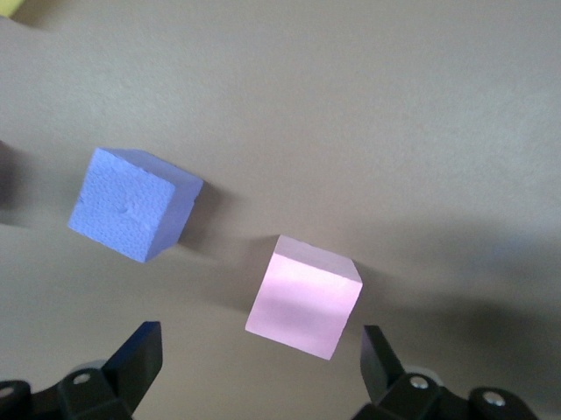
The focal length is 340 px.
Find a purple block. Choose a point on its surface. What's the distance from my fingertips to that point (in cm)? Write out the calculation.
Where the fingertips would meet: pixel (261, 342), depth: about 16.4 cm
Purple block: pixel (132, 204), depth: about 22.2 cm
Forward = object depth - fingertip depth = 22.2 - 16.4 = 5.8 cm
Right of the fingertips: about -8.8 cm
Down from the fingertips: about -6.8 cm
Straight-line distance = sqrt(forward^2 + right^2 + down^2) = sqrt(5.8^2 + (-8.8)^2 + (-6.8)^2) = 12.5 cm
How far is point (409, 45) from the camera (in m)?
0.252
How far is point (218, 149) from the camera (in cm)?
27.2
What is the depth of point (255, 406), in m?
0.304
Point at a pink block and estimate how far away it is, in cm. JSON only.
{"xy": [304, 297], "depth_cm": 22.3}
